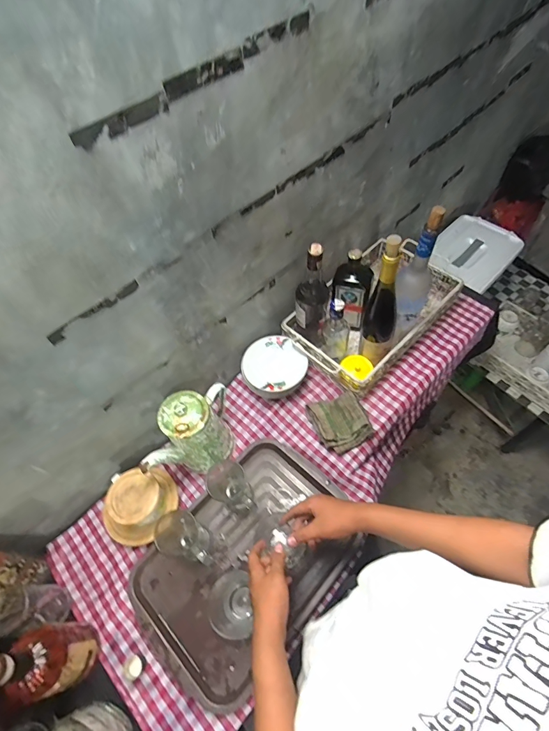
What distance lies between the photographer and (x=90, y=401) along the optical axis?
0.631 meters

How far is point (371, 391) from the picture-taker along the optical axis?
0.855 m

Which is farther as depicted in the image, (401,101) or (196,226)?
(401,101)

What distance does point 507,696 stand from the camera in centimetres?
19.8

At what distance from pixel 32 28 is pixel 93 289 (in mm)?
273

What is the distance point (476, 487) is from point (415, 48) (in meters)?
1.467

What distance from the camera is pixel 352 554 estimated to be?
0.712 m

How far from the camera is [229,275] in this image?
698 millimetres

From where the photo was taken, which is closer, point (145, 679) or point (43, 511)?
point (145, 679)

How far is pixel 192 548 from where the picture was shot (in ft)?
2.075

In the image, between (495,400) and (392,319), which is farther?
(495,400)

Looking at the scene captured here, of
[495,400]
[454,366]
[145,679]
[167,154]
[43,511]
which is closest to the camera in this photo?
[167,154]

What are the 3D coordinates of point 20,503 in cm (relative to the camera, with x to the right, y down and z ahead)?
(-46.3, 25.2, 65.3)

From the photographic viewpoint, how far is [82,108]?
37.4 cm

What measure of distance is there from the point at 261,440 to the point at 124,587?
39.4cm

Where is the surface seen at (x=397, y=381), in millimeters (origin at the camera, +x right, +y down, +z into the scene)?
(297, 39, 864)

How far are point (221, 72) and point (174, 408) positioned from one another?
0.513m

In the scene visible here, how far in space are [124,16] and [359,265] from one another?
570mm

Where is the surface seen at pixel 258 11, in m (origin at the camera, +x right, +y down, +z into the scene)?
(-0.020, -0.434, 0.438)

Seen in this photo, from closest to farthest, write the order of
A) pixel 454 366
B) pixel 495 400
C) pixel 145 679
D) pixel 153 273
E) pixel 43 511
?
1. pixel 153 273
2. pixel 145 679
3. pixel 43 511
4. pixel 454 366
5. pixel 495 400

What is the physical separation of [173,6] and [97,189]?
0.204 m

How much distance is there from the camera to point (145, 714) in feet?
2.010

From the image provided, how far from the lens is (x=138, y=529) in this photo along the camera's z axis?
72.5 cm
